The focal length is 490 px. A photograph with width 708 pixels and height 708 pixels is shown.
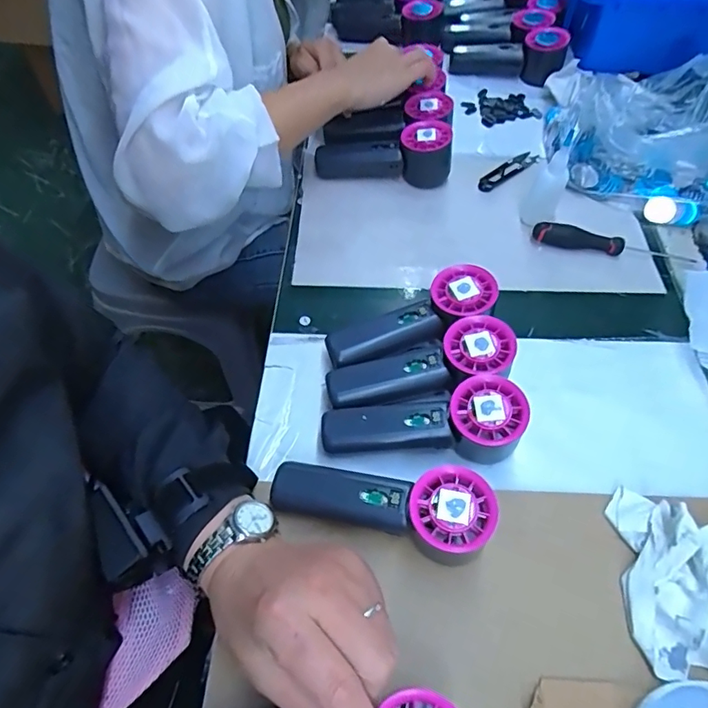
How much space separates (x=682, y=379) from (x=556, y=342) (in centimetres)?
10.8

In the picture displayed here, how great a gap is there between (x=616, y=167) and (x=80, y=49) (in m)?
0.611

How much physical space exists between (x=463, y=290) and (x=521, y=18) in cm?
54.6

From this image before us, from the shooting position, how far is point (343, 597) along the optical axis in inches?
10.40

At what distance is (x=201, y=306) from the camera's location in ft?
2.652

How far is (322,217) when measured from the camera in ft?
1.838

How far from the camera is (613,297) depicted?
0.497m

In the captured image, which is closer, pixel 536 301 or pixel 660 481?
pixel 660 481

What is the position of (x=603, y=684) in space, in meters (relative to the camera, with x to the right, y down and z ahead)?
(0.160, 0.212, 0.317)

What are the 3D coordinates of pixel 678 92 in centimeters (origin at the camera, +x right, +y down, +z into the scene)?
(39.2, -31.6, 59.7)

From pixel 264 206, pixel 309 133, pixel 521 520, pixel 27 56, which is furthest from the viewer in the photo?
pixel 27 56

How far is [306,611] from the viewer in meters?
0.253

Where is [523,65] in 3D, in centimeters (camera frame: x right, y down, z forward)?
(24.1, -41.1, 70.3)

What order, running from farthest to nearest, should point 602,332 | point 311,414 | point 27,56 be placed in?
point 27,56, point 602,332, point 311,414

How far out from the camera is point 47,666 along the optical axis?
0.763ft

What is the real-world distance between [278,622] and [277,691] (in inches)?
2.00

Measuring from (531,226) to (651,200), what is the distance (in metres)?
0.138

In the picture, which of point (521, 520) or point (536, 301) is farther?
point (536, 301)

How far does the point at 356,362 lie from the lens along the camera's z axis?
42.2cm

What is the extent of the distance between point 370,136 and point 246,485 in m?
0.434

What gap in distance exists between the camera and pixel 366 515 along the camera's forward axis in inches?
13.52

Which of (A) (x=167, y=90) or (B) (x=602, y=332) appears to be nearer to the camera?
(A) (x=167, y=90)

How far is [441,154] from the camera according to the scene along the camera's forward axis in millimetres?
565
